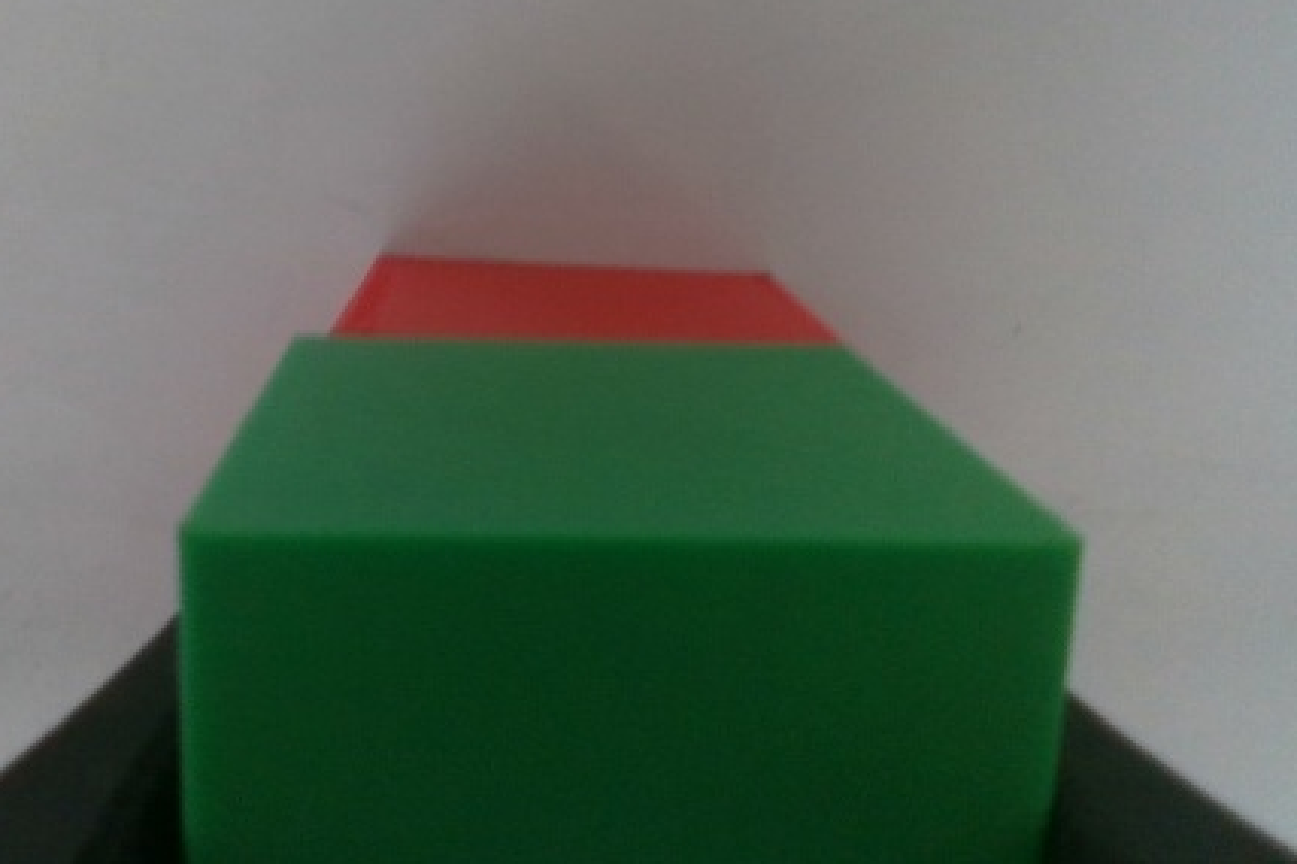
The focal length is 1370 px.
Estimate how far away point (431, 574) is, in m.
0.077
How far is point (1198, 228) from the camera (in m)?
0.167
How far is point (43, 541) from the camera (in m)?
0.174
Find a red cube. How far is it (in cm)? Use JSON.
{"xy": [586, 301], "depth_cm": 15.9}
